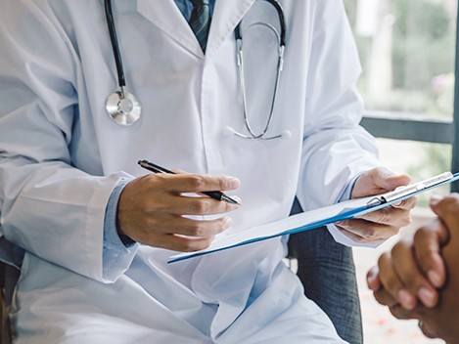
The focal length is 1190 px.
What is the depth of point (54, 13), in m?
1.388
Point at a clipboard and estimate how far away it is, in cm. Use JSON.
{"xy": [326, 216], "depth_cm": 120.4}
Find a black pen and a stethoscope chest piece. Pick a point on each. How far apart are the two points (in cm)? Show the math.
Black pen: pixel (164, 170), depth ≈ 131.4 cm
Stethoscope chest piece: pixel (123, 107), depth ≈ 140.4 cm
Difference in the image plane ≈ 9.4 cm
Depth difference = 140.4 − 131.4 = 9.0 cm
Distance = √(difference in the image plane² + depth difference²) = √(9.4² + 9.0²) = 13.0 cm
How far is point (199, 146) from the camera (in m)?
1.431
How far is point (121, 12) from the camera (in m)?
1.419
